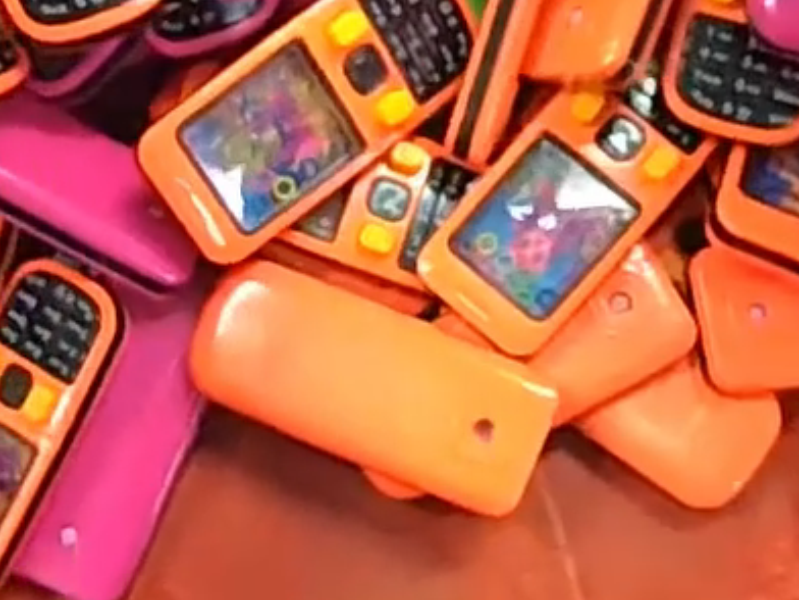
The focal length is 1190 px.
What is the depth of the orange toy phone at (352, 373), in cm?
34.1
